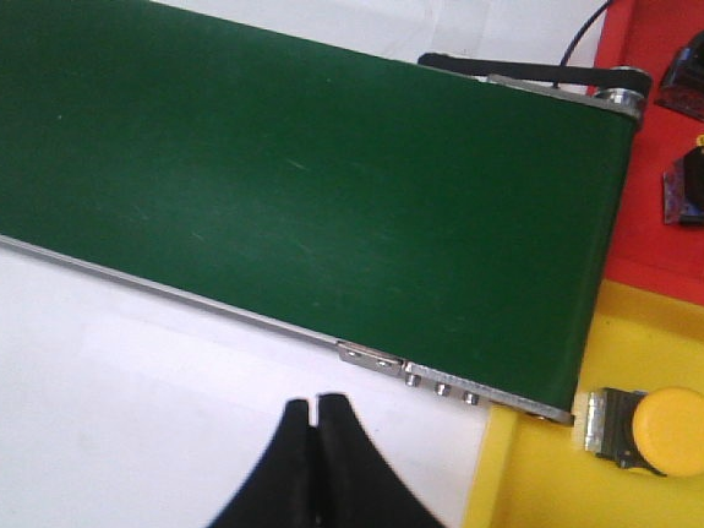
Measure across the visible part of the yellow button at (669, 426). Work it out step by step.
True size ≈ 3.5 cm
Endpoints: (669, 388), (669, 474)
Size in the image = 474 - 388 = 86 px
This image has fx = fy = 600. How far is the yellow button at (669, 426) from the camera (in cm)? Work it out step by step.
Distance from the camera = focal length · true size / size in the image = 600 · 3.5 / 86 = 24.4 cm
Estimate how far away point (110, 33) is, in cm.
33.2
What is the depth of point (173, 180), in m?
0.311
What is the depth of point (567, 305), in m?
0.280
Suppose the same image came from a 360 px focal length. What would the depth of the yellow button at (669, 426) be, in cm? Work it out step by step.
Distance from the camera = focal length · true size / size in the image = 360 · 3.5 / 86 = 14.7 cm
